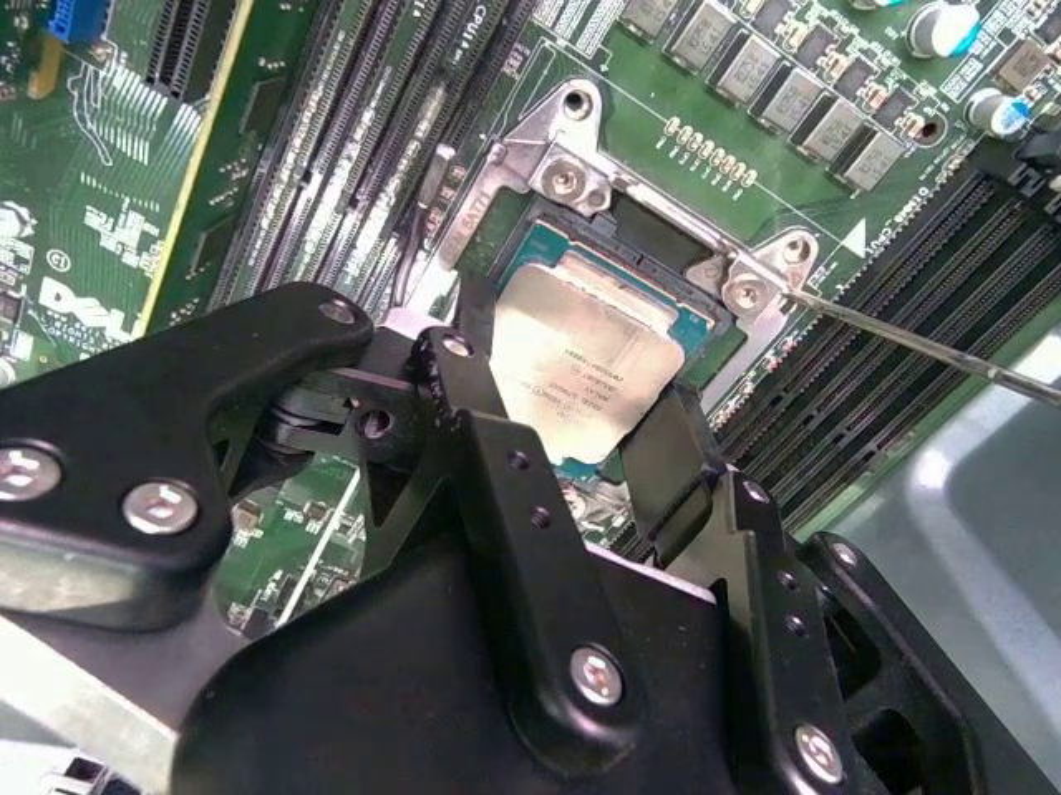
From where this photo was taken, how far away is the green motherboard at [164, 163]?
5.4 inches.
